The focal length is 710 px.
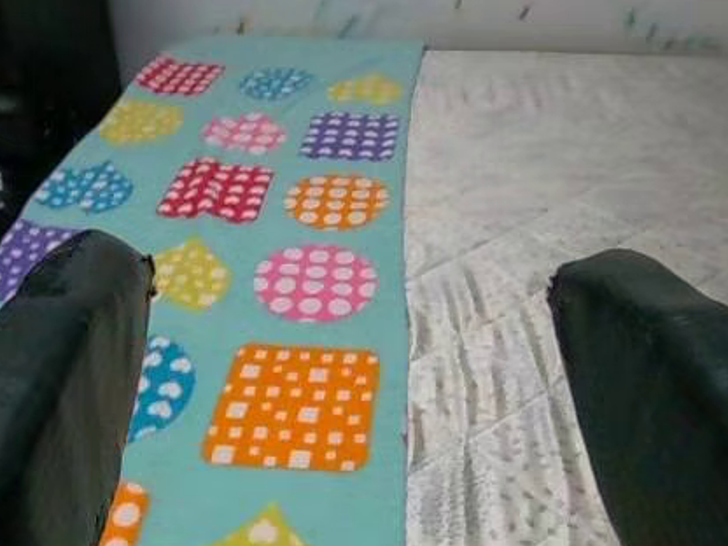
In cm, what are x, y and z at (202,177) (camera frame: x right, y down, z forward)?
(-20.8, -12.1, 90.0)

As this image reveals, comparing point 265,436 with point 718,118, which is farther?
point 718,118

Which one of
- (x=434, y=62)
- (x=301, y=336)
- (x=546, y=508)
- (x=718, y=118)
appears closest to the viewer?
(x=546, y=508)

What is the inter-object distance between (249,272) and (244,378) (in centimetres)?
15.4

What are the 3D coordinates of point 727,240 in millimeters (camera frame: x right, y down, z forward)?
(391, -36, 821)

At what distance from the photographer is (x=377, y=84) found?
3.728 ft

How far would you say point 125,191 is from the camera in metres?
0.870

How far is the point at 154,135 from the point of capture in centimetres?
98.1

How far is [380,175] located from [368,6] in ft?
1.688

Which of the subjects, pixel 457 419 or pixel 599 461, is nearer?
pixel 599 461

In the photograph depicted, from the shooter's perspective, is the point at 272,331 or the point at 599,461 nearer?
the point at 599,461

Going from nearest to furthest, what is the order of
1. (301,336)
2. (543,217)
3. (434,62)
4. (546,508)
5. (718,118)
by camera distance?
(546,508)
(301,336)
(543,217)
(718,118)
(434,62)

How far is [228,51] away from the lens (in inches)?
48.55

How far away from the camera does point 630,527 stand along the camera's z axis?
0.289 feet

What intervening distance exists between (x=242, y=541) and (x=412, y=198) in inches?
19.17

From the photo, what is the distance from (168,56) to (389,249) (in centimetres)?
64.9

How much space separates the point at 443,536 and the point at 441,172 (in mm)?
521

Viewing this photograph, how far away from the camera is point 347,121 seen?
1032mm

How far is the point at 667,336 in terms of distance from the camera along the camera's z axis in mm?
78

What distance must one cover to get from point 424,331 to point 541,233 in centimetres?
22.0

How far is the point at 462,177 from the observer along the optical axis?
924 mm

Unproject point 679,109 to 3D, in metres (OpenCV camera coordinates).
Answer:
(0.462, -0.242, 1.100)

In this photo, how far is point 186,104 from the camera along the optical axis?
3.485 ft
